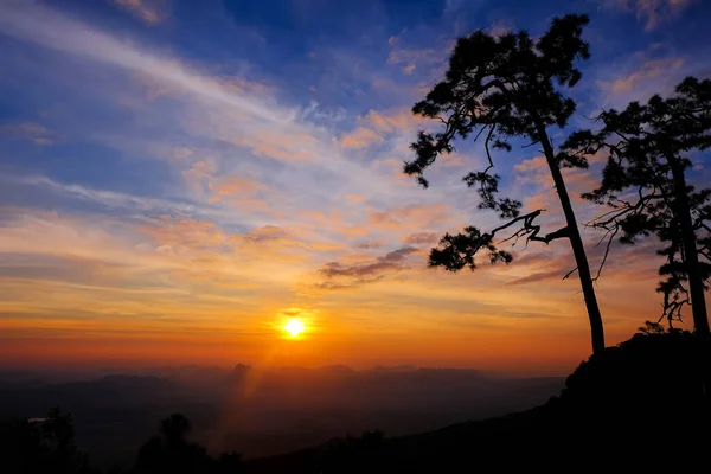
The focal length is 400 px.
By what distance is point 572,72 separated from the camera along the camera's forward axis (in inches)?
650

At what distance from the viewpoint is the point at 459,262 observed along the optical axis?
16859 millimetres

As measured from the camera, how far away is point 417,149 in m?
17.6

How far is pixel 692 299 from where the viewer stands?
17.4m

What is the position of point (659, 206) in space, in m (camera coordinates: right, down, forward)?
(15.06, -1.50, 19.92)

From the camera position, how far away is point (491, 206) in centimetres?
1786

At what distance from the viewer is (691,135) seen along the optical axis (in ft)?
59.3

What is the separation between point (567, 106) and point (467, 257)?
757 cm

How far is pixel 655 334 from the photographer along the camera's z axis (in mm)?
14672

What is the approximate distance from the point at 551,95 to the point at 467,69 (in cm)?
372

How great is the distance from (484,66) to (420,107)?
2996 millimetres

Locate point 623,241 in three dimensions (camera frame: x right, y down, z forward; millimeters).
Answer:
(12748, 197, 19094)

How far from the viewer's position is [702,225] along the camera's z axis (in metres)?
18.4

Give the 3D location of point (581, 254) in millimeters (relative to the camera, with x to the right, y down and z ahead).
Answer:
(8875, 676, 15805)

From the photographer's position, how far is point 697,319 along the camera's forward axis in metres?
16.9
